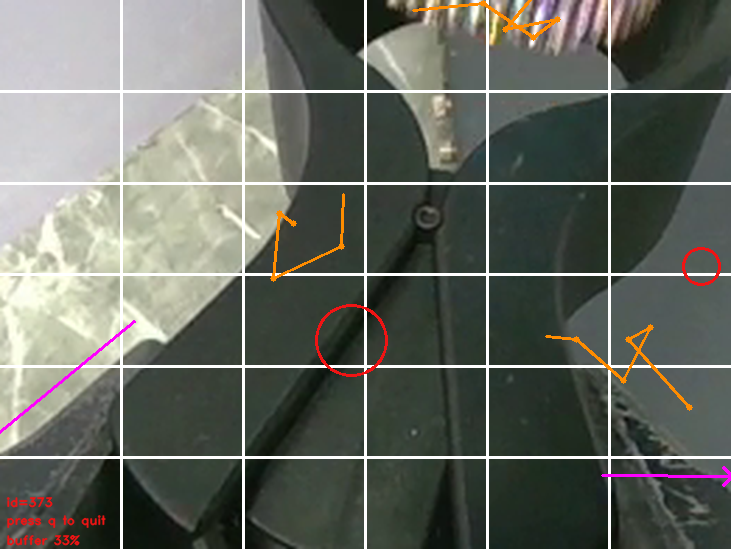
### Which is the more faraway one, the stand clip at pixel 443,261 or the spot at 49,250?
The spot at 49,250

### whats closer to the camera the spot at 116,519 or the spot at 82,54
The spot at 116,519

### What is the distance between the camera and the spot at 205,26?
0.532 m

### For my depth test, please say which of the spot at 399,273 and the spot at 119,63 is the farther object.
The spot at 119,63

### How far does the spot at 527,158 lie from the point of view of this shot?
0.126 m

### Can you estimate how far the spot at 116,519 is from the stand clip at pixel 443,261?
0.039 m

